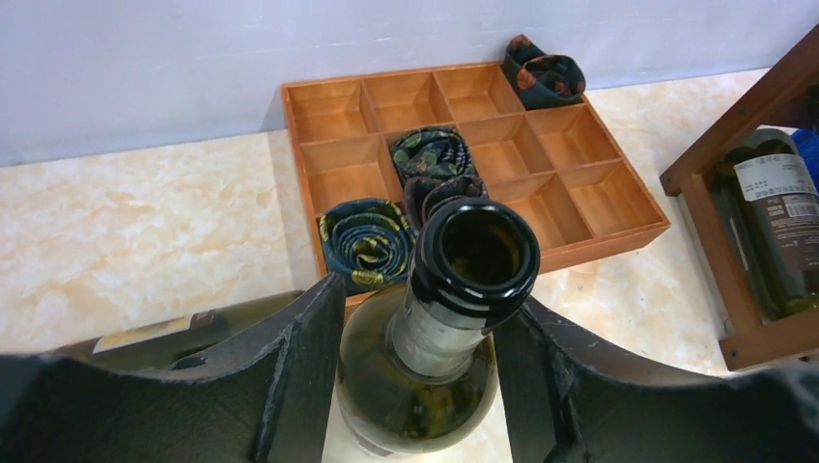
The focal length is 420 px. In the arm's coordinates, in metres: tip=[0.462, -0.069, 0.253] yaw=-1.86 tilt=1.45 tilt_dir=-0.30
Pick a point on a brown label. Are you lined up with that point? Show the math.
Brown label: pixel (792, 209)
Spot straight below the gripper: (393, 409)
Gap right in the image ≈ 0.377 m
Gap up in the image ≈ 0.171 m
Image right, in the arm's axes = (cos(yaw), sin(yaw)) = (cos(-1.86), sin(-1.86)) = (-0.285, -0.958)
Image up, in the arm's axes = (-sin(yaw), cos(yaw)) = (0.958, -0.285)
Move = gap right · image right + gap up · image up = 0.377 · (-0.285, -0.958) + 0.171 · (0.958, -0.285) = (0.056, -0.410) m
Target = tip + move = (0.462, -0.069) + (0.056, -0.410) = (0.518, -0.479) m
Distance to move = √(0.056² + (-0.410)²) = 0.414 m
Lined up (within 0.02 m)? 0.414 ≥ 0.02, so no
